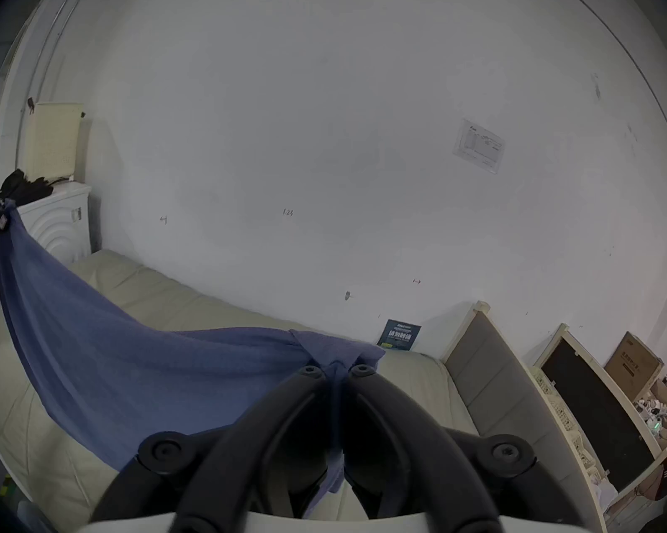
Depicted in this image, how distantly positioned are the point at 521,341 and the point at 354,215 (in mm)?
1251

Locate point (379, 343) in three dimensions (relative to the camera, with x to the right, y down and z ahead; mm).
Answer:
(225, 381, 1126)

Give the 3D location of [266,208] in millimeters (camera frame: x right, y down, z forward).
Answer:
(-276, -235, 930)

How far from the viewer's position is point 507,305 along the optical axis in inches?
39.80

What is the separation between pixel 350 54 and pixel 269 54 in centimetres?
33.5

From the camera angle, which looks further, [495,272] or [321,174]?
[495,272]

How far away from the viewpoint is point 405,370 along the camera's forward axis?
0.939 m

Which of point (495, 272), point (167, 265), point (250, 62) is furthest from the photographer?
point (167, 265)

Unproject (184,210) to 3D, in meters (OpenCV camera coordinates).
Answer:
(-0.701, -0.257, 0.954)

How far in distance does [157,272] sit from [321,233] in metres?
0.880

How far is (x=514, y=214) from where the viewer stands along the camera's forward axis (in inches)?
33.36

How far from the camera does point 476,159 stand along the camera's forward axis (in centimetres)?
78.6

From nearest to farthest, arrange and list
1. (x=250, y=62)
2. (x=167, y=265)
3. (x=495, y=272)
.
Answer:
(x=250, y=62) → (x=495, y=272) → (x=167, y=265)

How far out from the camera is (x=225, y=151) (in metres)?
0.855

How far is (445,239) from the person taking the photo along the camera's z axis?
92.1cm

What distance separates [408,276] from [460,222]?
32.5cm

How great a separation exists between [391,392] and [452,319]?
1149 millimetres

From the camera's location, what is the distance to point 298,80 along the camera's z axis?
28.78 inches

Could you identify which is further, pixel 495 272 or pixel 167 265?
pixel 167 265

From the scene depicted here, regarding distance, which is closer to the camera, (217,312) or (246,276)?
(217,312)

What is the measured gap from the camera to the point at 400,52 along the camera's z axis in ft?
2.133

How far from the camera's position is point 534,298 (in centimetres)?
98.7

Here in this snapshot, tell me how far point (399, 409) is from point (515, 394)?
0.821 metres
